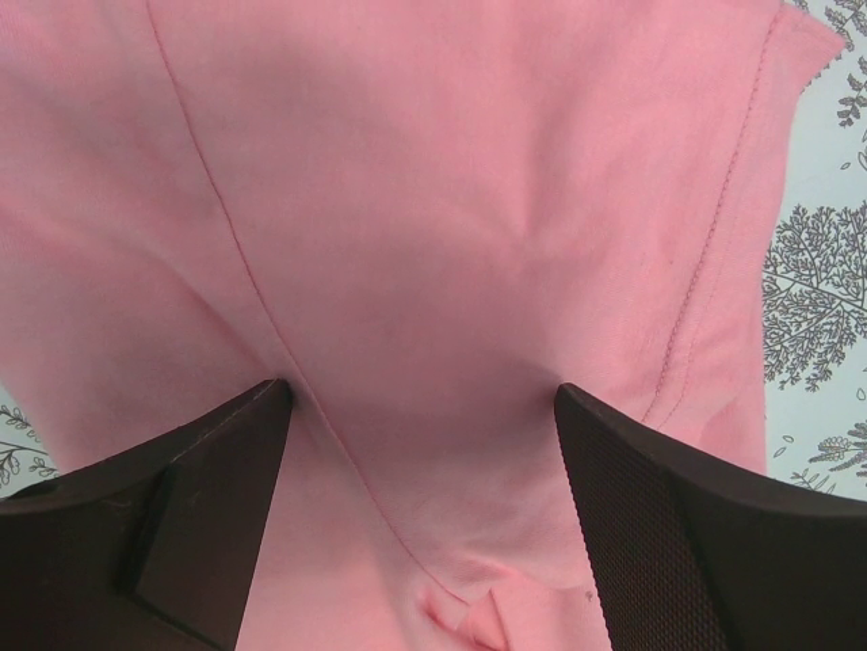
(1) From where this photo was taken, how far away is the pink shirt at [431, 213]?
(A) 7 centimetres (B) 14 centimetres
Solution: (B)
